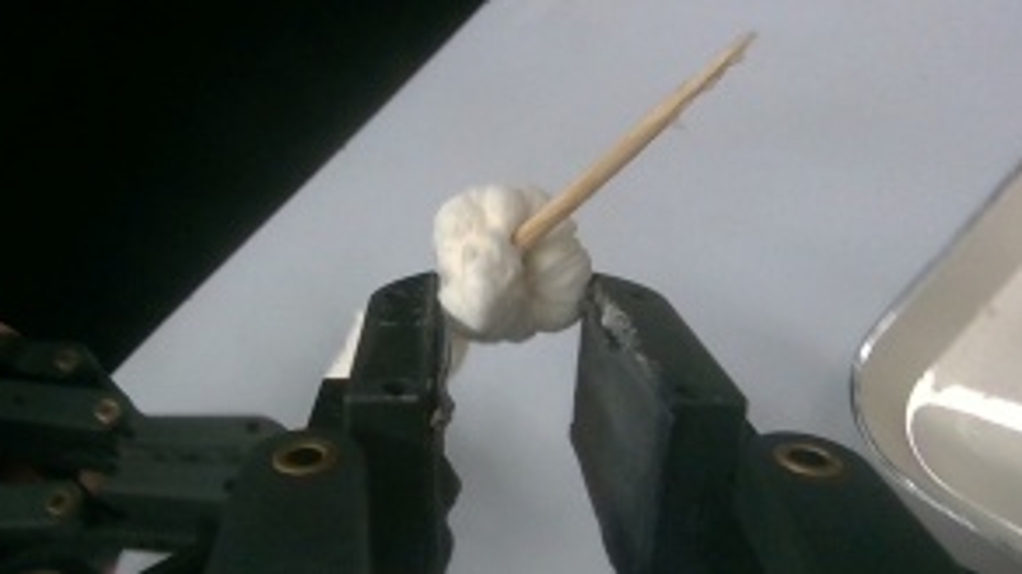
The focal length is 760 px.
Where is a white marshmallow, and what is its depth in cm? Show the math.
Location: (505, 285)
Endpoints: (439, 271), (585, 252)
Size in the image = √((585 − 439)² + (271 − 252)²) = 147 px
Real size ≈ 2.0 cm
Depth = focal length × real size / size in the image = 760 × 2.0 / 147 = 10.3 cm
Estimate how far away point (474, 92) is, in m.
0.400
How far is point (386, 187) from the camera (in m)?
0.393
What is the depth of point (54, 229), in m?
0.653
